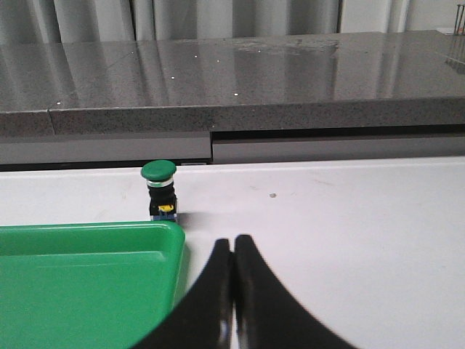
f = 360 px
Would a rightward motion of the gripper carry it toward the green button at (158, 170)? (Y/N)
N.

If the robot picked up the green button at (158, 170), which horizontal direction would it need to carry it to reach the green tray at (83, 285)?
Left.

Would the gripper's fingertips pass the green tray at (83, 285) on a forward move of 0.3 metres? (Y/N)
Y.

